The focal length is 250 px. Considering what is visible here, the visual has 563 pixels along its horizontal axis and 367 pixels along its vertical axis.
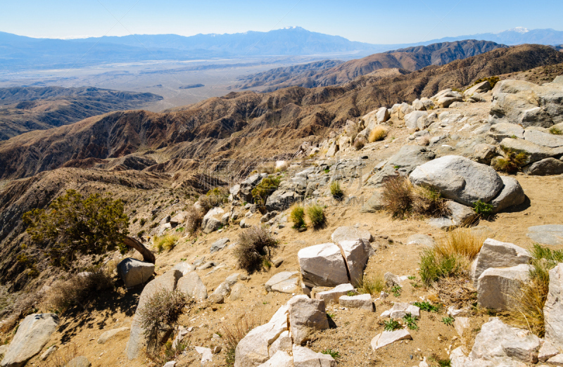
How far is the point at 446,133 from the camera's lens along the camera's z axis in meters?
10.4

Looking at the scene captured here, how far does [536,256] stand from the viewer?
3254 mm

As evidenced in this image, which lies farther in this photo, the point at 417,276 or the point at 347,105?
the point at 347,105

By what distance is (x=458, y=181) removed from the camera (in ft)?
18.6

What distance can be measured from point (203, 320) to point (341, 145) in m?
14.2

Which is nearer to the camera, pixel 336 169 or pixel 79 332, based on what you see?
pixel 79 332

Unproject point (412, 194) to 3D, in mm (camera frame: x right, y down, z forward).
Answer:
(3365, 280, 6336)

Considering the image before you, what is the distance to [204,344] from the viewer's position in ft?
14.0

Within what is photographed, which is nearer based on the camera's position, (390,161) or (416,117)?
(390,161)

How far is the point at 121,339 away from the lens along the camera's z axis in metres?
5.45

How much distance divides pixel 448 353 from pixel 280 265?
3.78 meters

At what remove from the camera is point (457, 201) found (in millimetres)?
5715

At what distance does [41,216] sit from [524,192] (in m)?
12.6

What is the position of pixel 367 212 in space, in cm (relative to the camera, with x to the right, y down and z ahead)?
(247, 84, 714)

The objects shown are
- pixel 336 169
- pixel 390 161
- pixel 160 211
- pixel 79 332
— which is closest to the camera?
pixel 79 332

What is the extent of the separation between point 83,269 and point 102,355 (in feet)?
14.1

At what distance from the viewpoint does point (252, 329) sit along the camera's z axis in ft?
13.4

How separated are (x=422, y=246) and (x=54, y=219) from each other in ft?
32.3

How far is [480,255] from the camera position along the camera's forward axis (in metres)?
3.38

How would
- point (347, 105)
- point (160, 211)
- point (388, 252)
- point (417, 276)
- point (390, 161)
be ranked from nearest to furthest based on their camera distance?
point (417, 276), point (388, 252), point (390, 161), point (160, 211), point (347, 105)

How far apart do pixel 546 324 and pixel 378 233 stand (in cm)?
334

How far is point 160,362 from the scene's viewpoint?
4.23 m

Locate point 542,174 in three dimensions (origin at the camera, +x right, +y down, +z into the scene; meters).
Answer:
(6.66, -0.24, 6.31)
